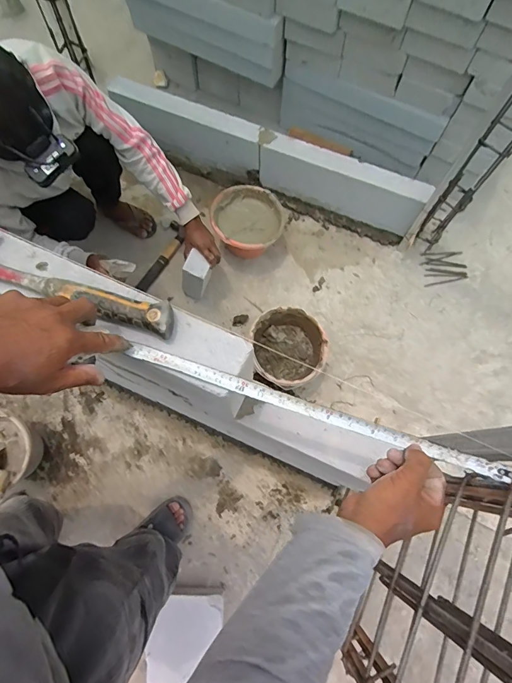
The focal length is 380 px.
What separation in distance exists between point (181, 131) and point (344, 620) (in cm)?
152.5

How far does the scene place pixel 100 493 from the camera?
3.967 feet

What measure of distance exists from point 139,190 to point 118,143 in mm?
554

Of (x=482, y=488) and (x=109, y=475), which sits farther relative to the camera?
(x=109, y=475)

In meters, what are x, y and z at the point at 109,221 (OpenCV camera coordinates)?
(-0.567, -0.462, 1.485)

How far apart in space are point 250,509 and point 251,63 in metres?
1.515

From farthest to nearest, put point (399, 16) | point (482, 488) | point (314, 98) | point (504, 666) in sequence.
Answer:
point (314, 98) > point (399, 16) > point (482, 488) > point (504, 666)

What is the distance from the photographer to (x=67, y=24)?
1430 mm

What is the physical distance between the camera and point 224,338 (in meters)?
0.462

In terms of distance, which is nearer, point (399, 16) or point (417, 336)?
point (399, 16)

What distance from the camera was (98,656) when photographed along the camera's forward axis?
0.411 m

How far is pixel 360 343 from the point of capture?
4.445 ft

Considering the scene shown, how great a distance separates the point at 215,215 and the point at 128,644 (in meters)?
1.229

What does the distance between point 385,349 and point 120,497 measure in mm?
1006

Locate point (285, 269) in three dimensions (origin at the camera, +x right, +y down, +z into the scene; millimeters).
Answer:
(112, -276, 1465)

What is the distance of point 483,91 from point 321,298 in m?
0.788

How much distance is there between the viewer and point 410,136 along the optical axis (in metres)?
1.425

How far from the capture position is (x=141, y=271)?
145.5 cm

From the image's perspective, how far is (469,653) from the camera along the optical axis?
375 millimetres

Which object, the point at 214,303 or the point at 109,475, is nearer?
the point at 109,475

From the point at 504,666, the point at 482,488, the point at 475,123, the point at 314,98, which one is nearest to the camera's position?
the point at 504,666

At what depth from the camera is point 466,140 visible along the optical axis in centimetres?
130.0

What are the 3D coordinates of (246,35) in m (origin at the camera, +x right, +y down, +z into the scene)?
(-0.030, -1.017, 1.275)
